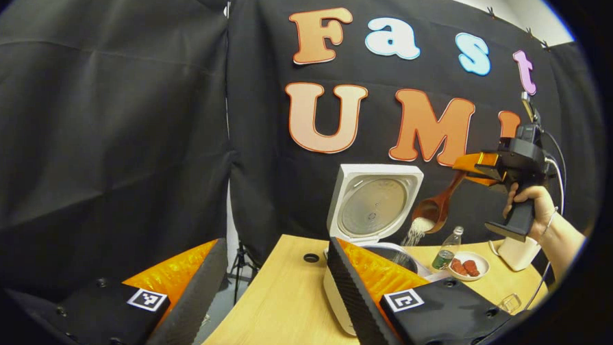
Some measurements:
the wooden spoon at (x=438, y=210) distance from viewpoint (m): 0.38
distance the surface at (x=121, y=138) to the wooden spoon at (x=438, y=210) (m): 0.74
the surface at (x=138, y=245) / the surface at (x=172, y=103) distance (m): 0.51
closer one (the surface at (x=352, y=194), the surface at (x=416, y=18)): surface at (x=352, y=194)
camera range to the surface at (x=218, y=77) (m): 0.80
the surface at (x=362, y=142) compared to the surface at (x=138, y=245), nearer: surface at (x=138, y=245)
